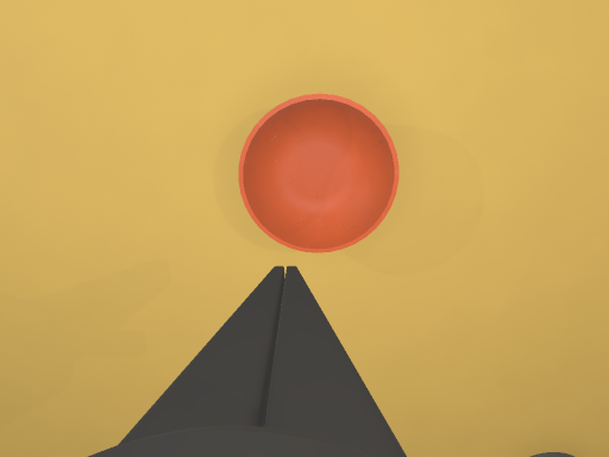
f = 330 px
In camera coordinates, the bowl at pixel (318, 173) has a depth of 24.0 centimeters.
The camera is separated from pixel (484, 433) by 33.7 centimeters.
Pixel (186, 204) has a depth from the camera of 25.3 centimeters.
